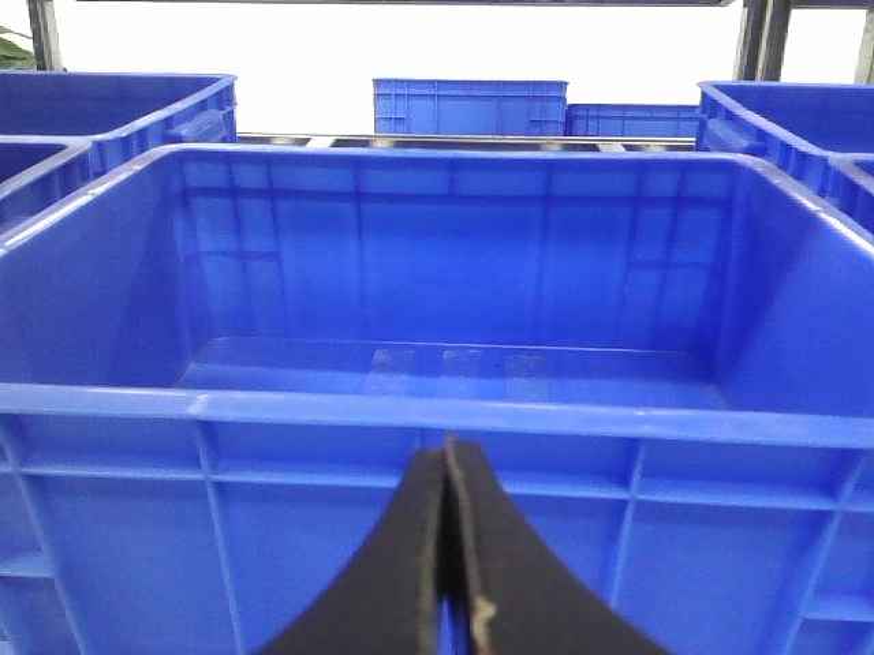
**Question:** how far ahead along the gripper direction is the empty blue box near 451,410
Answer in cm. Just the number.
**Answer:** 9.1

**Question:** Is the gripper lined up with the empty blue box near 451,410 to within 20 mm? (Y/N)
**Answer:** N

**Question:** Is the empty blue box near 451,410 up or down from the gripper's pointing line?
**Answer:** down

